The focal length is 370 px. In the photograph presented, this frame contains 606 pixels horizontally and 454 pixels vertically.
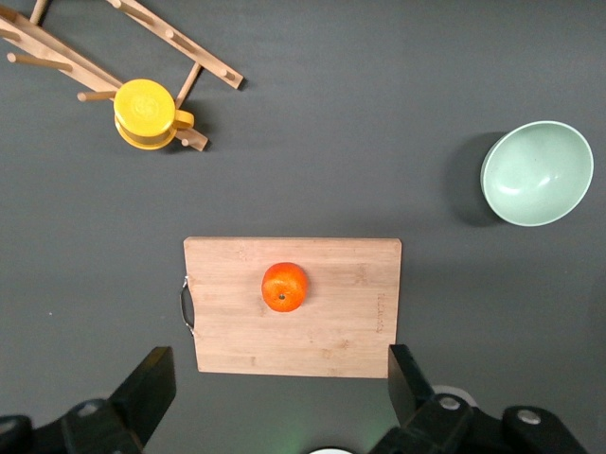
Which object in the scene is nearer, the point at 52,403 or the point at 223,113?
the point at 223,113

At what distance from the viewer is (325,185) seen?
1.770 ft

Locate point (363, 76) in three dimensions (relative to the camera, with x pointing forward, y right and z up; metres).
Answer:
(0.497, 0.078, 0.211)

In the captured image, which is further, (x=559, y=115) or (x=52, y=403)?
(x=52, y=403)

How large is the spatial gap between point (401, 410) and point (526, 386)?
61.3 centimetres

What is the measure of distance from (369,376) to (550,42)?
55.0cm

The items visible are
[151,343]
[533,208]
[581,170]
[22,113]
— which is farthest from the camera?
[151,343]

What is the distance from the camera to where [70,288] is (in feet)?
2.007

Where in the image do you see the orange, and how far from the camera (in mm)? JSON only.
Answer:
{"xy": [284, 287], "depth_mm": 514}

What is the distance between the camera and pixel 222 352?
614 mm

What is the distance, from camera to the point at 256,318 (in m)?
0.592

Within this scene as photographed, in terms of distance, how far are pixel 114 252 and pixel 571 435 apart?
24.61 inches

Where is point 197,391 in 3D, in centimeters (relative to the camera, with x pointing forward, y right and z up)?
(65.1, -19.3, -28.6)

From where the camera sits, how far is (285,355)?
0.607 meters

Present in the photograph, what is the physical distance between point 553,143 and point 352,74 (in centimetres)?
28.0

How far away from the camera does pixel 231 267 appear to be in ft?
1.870

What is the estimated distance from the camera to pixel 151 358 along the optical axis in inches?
5.41

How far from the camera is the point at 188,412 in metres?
0.664
